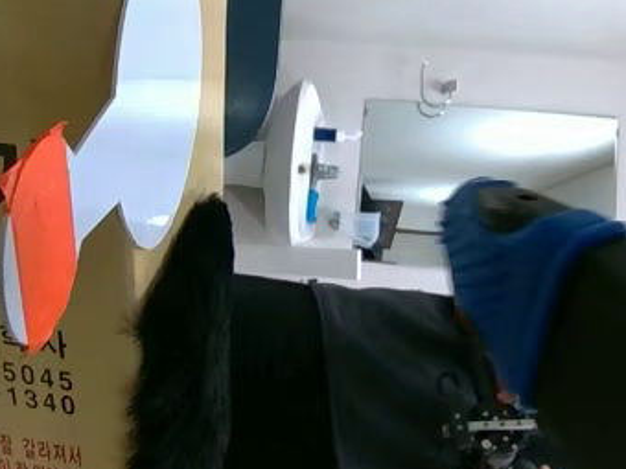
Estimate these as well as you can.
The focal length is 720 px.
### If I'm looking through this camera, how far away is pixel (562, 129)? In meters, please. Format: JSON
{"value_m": 2.782}

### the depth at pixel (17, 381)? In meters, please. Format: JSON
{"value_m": 0.177}

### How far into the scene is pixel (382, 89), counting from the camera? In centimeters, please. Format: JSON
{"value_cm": 275.8}

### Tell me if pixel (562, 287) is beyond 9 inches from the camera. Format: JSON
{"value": false}

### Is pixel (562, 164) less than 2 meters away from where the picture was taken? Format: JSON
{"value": false}

